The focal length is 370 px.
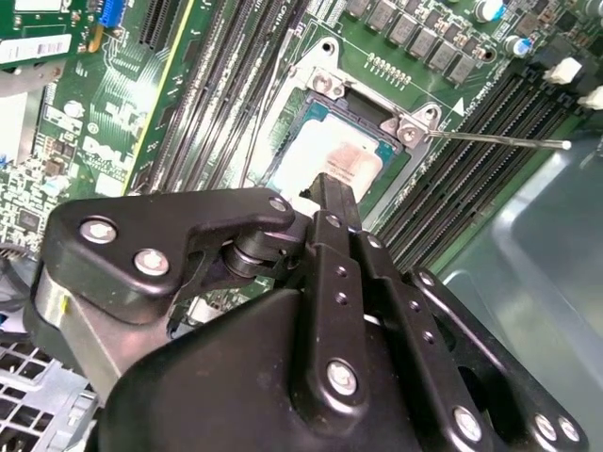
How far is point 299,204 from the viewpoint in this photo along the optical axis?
0.145 metres

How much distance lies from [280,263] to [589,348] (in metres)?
0.112

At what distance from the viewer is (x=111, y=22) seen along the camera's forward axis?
6.07 inches

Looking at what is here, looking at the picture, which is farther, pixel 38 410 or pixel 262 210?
pixel 38 410

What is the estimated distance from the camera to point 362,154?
0.583 ft

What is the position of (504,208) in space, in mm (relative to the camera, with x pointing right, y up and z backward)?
(108, 8, -195)

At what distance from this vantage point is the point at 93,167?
0.195 m

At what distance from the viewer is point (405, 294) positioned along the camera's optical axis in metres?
0.102

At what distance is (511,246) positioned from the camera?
0.184 meters

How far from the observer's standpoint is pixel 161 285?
6.9cm

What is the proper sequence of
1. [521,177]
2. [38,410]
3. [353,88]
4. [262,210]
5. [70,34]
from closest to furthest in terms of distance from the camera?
1. [262,210]
2. [70,34]
3. [353,88]
4. [521,177]
5. [38,410]

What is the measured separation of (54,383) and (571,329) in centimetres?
28.9

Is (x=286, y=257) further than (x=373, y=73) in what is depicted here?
No

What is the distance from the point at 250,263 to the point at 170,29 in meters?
0.114

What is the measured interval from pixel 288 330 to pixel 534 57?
0.486ft

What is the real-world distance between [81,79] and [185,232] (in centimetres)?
13.5

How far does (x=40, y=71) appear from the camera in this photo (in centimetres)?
13.6

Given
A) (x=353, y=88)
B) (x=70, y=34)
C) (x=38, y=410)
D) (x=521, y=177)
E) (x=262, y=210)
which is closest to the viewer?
(x=262, y=210)

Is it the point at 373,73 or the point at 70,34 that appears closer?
the point at 70,34

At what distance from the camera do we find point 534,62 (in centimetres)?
14.7

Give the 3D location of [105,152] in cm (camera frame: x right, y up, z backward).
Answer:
(-10.0, 3.7, -19.1)

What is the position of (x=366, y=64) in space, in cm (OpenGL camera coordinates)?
(2.9, 7.0, -16.5)

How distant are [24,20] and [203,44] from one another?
6.6 centimetres
